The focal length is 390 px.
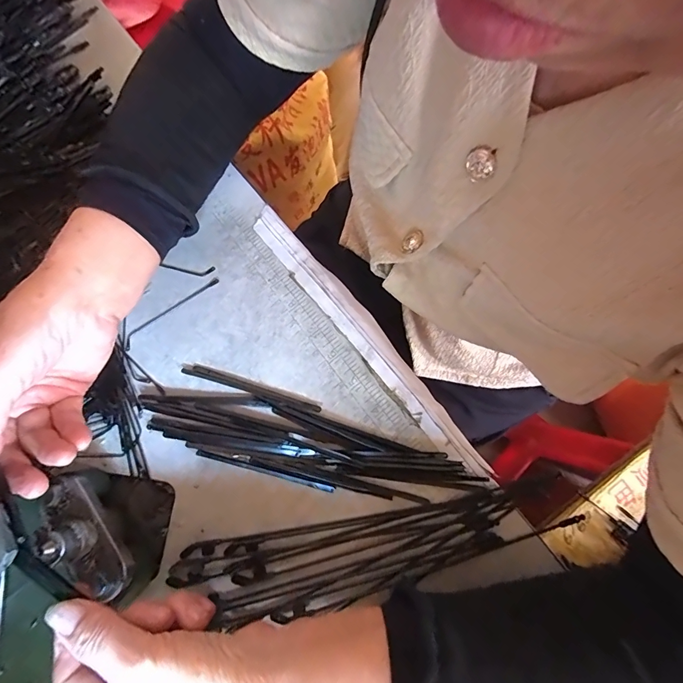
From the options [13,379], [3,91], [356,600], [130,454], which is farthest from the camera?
[3,91]

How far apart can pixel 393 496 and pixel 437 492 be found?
0.095 ft

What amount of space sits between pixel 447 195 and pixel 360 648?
0.241 m

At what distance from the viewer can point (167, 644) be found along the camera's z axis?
0.177 metres

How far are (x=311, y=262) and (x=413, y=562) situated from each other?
8.70 inches

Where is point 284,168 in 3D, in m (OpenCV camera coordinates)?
(-0.094, -0.287, 0.640)

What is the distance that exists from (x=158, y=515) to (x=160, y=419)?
6.6cm

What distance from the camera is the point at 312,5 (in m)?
0.227

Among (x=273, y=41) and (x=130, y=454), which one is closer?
(x=273, y=41)

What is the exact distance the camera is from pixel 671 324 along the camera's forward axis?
161 millimetres

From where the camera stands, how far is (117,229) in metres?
0.239

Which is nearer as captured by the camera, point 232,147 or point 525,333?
point 525,333

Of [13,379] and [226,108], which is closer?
[13,379]

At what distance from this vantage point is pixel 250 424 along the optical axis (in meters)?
0.275

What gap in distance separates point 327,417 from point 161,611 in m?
0.140

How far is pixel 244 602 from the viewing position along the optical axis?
0.249 meters

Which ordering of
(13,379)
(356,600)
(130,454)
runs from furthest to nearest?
(130,454) > (356,600) > (13,379)

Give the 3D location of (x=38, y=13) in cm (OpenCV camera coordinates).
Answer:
(-28.8, -31.2, 36.7)

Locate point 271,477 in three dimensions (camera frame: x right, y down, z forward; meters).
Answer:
(-0.049, 0.095, 0.269)

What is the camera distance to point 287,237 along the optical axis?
309 mm

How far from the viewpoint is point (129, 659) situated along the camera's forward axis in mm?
170

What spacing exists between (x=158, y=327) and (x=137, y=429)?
77 millimetres

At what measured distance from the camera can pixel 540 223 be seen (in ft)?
0.660
